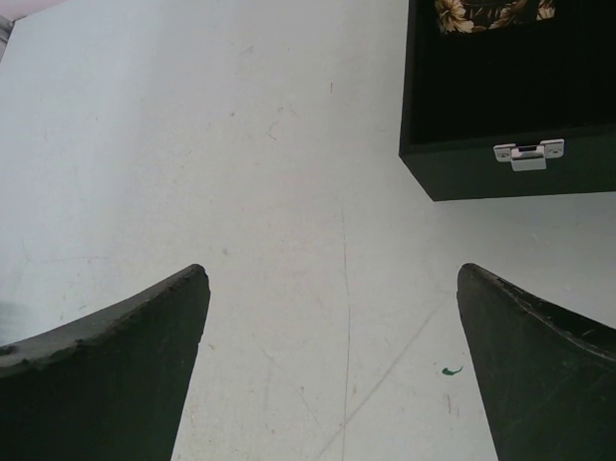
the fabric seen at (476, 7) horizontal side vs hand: right
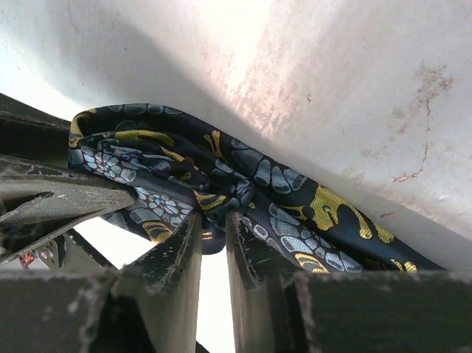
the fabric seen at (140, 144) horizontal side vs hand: left
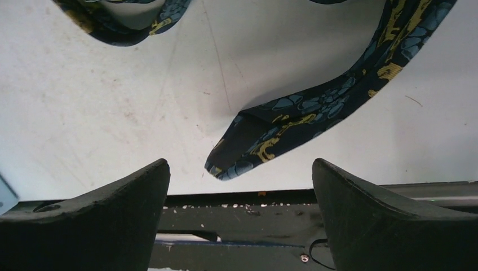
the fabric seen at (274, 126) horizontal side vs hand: right
